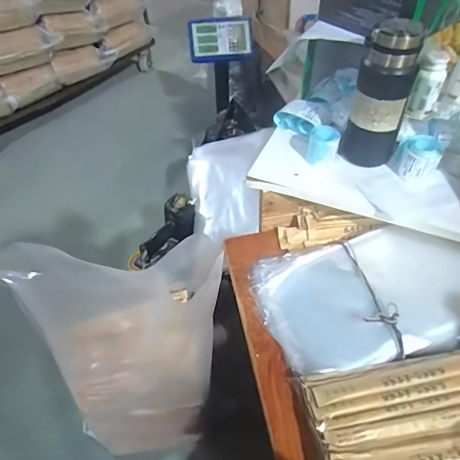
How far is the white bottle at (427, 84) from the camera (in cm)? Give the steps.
Endpoints: (439, 49), (417, 119)
True size ≈ 13.5 cm
Size in the image = √((439 - 417)² + (119 - 49)²) = 73 px
Focal length ≈ 380 px
Distance from the camera = focal length · true size / size in the image = 380 · 13.5 / 73 = 70.3 cm
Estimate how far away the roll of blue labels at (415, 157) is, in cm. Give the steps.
Endpoints: (392, 158), (441, 158)
True size ≈ 7.8 cm
Size in the image = 441 - 392 = 49 px
Distance from the camera = focal length · true size / size in the image = 380 · 7.8 / 49 = 60.5 cm
